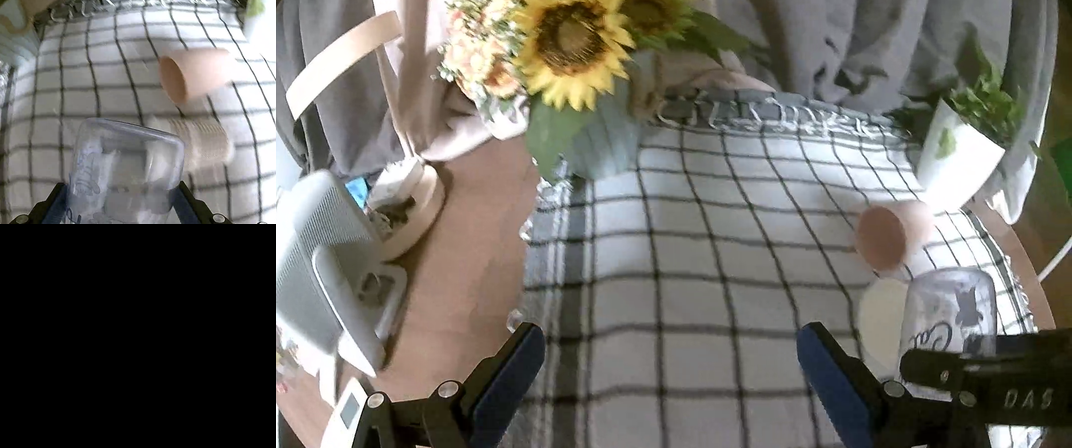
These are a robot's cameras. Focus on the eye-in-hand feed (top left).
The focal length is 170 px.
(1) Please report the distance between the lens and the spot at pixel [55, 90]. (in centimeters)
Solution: 28.1 cm.
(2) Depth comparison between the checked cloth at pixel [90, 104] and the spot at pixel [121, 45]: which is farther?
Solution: The spot at pixel [121, 45].
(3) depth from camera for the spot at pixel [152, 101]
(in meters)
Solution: 0.259 m.
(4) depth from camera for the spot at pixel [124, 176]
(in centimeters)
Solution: 8.9 cm.
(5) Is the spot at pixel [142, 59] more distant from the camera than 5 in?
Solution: Yes.
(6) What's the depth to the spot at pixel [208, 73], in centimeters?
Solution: 20.7 cm.
